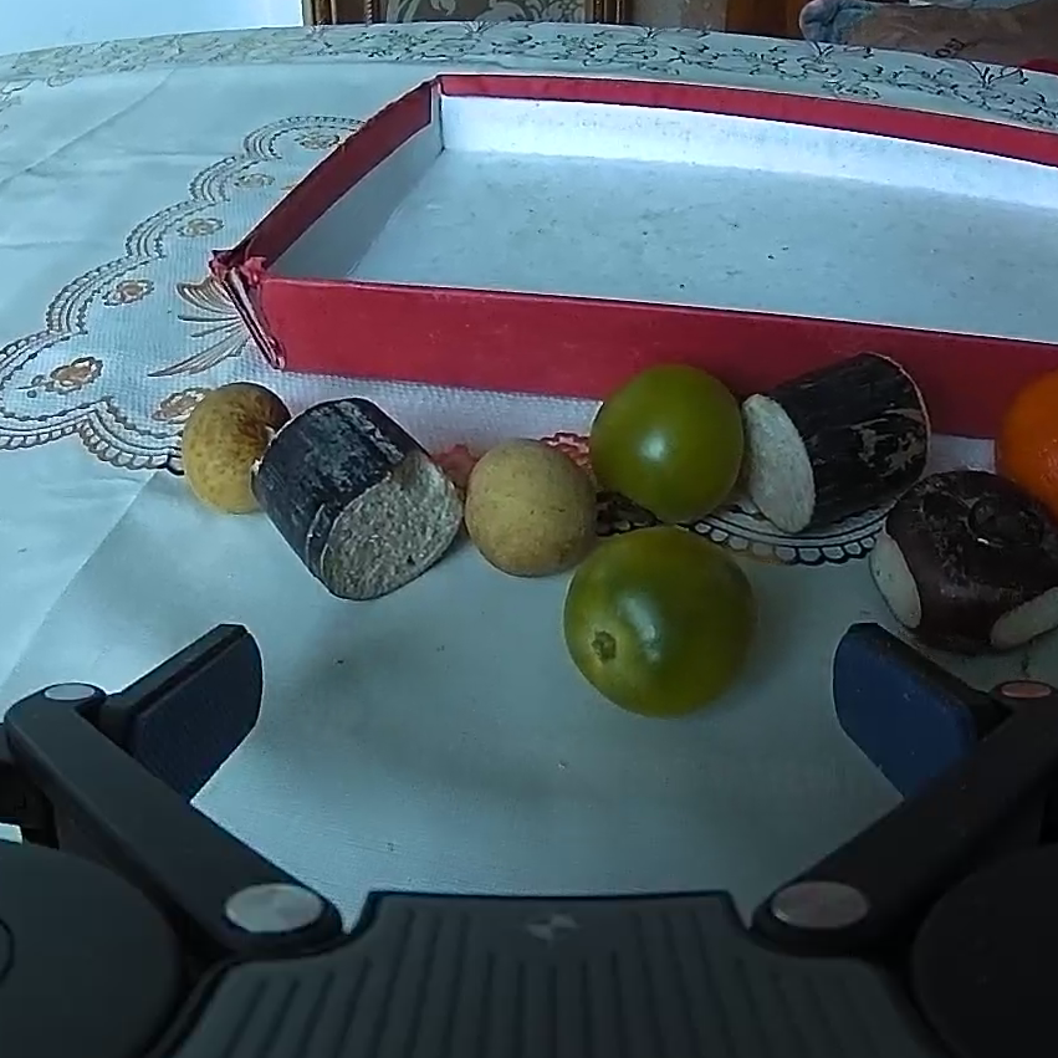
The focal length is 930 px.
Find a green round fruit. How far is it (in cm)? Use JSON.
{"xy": [659, 607], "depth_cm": 15.3}
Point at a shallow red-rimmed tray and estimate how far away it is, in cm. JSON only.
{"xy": [556, 236], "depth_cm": 32.8}
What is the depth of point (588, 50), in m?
0.570
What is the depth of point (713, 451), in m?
0.192
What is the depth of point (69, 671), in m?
0.164
